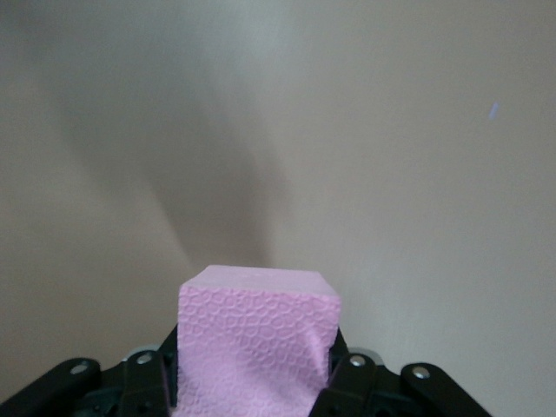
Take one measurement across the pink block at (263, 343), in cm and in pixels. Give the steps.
True size ≈ 5.2 cm
Endpoints: (178, 340), (329, 346)
Apparent size = √((329 - 178)² + (346 - 340)²) = 151 px
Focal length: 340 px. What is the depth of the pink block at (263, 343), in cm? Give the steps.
Depth = focal length · true size / apparent size = 340 · 5.2 / 151 = 11.7 cm
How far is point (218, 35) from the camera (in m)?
0.26
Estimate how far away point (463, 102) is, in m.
0.26
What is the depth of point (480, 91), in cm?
26.2
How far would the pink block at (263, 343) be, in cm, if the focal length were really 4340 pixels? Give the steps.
Depth = focal length · true size / apparent size = 4340 · 5.2 / 151 = 149.5 cm
